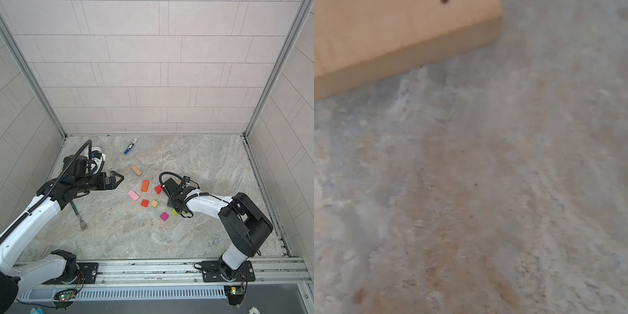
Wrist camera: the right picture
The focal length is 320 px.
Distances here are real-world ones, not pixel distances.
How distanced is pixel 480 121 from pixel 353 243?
0.058 metres

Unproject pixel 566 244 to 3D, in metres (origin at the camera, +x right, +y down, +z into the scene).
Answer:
(0.031, 0.028, 0.106)

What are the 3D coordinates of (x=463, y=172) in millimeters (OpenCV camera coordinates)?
(-3, 6, 109)

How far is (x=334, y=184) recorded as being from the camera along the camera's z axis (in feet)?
0.350

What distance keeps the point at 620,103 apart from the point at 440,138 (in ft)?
0.196

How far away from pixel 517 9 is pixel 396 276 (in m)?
0.093

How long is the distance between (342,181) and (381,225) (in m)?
0.020

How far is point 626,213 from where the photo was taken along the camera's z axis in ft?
0.356

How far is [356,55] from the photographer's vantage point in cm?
9.8

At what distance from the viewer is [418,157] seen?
0.109 m

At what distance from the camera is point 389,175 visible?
0.353 ft

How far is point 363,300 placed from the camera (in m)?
0.101

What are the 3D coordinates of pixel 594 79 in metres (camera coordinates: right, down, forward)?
(0.040, -0.022, 0.114)

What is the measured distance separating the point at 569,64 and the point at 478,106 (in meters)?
0.032

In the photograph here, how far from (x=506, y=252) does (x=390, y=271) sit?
0.040m

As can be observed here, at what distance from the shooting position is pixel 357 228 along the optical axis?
0.344ft

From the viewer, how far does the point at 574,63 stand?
11.5cm

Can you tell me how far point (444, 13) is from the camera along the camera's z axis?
10.1cm
